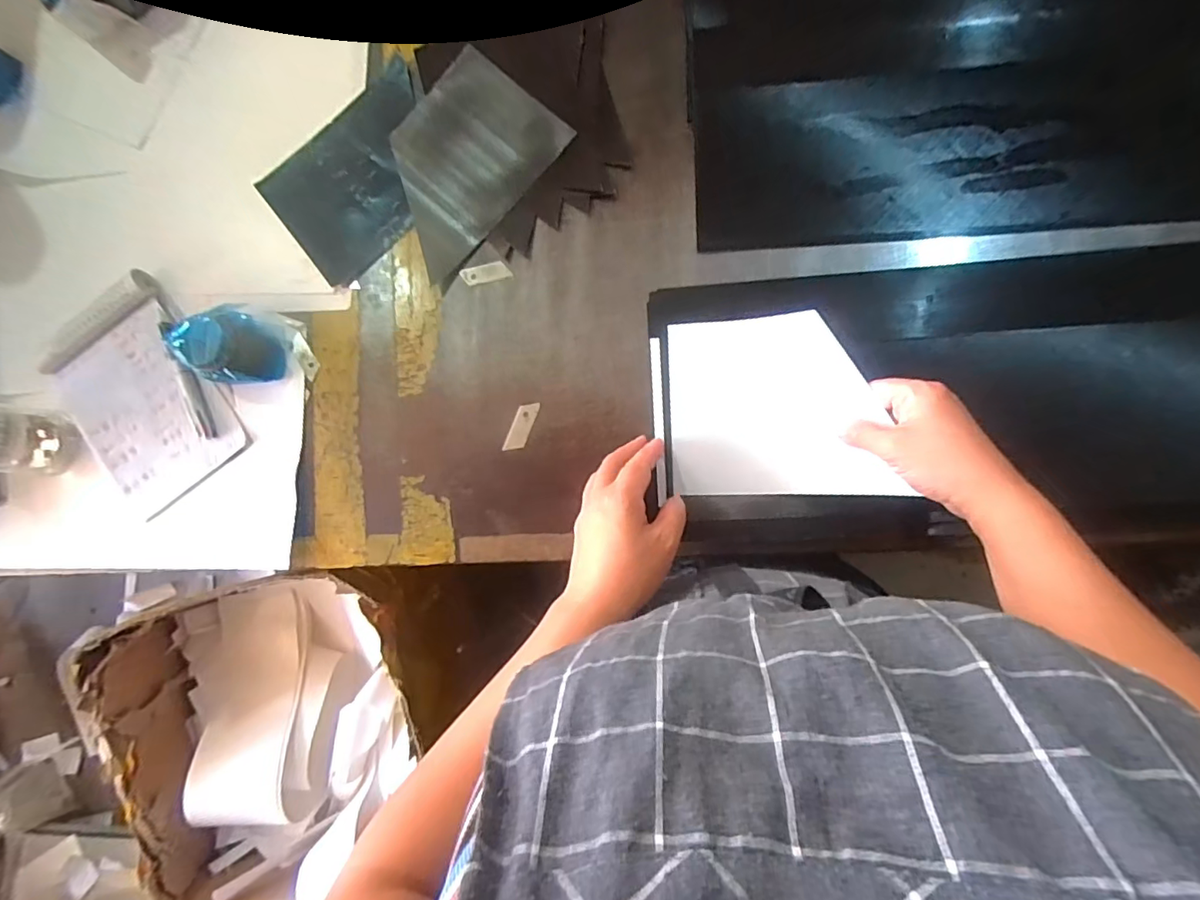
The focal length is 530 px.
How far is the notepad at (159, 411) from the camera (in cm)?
53.7
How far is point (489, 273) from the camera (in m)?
0.497
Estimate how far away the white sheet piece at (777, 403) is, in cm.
42.9
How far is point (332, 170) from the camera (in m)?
0.522
